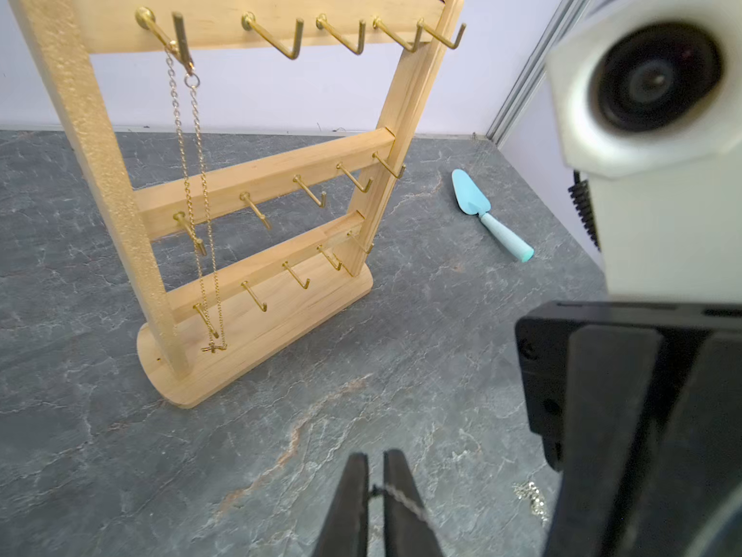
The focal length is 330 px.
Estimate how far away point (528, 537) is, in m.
0.309
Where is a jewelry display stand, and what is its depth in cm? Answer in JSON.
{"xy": [296, 304], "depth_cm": 36.1}
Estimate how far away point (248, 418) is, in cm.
29.7
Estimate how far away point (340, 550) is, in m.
0.062
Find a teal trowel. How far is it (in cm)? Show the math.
Location: (473, 201)
Endpoints: (452, 178), (525, 261)
Span in pixels = √((525 − 452)² + (261 − 178)²) = 111 px
Physical span ≈ 18.7 cm
Depth = focal length × physical span ÷ span in pixels = 330 × 18.7 ÷ 111 = 55.6 cm
